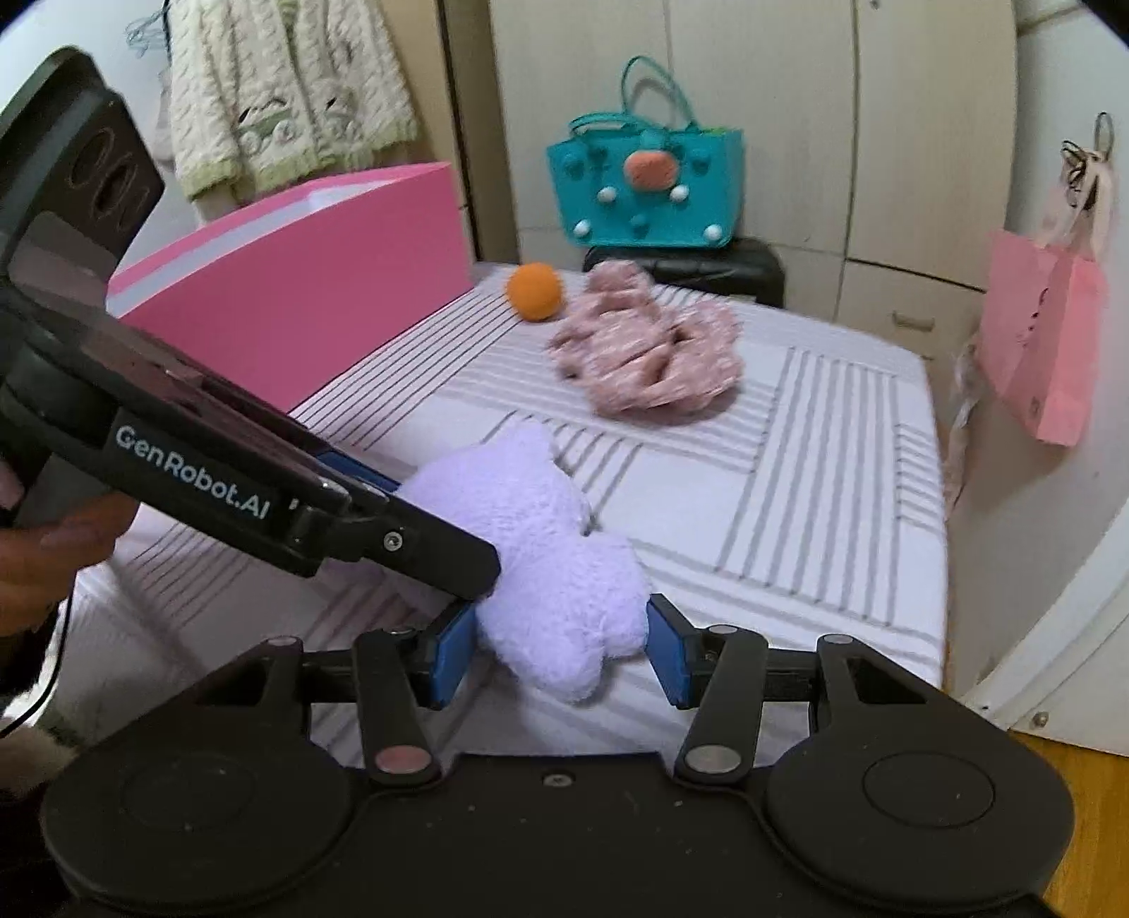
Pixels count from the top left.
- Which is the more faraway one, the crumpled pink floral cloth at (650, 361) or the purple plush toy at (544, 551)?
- It's the crumpled pink floral cloth.
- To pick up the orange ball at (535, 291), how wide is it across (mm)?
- Roughly 40 mm.
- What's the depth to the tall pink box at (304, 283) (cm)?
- The camera is 27.4 cm from the tall pink box at (304, 283).
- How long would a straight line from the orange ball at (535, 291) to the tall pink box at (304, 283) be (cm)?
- About 15.1 cm, straight-line.
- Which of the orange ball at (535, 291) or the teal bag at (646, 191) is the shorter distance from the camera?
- The orange ball, I think.
